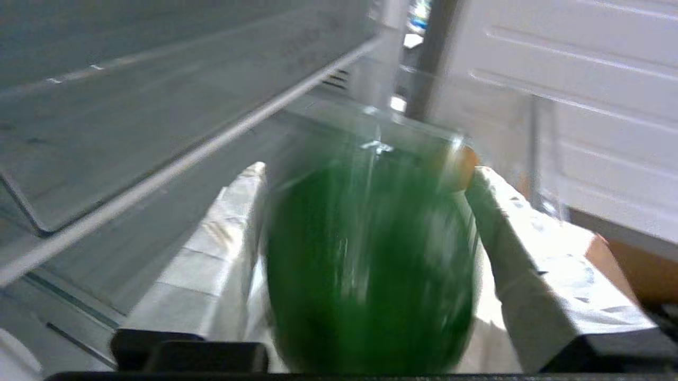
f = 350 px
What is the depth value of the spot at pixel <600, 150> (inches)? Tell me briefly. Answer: The range from the camera to the spot at pixel <600, 150> is 16.3in.
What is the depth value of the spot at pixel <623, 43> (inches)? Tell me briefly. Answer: The range from the camera to the spot at pixel <623, 43> is 14.0in.
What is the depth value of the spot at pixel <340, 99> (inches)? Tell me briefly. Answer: The range from the camera to the spot at pixel <340, 99> is 20.9in.
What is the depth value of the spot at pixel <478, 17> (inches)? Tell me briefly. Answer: The range from the camera to the spot at pixel <478, 17> is 15.7in.
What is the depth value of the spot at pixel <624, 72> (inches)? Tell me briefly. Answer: The range from the camera to the spot at pixel <624, 72> is 14.4in.
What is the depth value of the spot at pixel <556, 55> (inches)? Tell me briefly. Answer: The range from the camera to the spot at pixel <556, 55> is 15.1in.
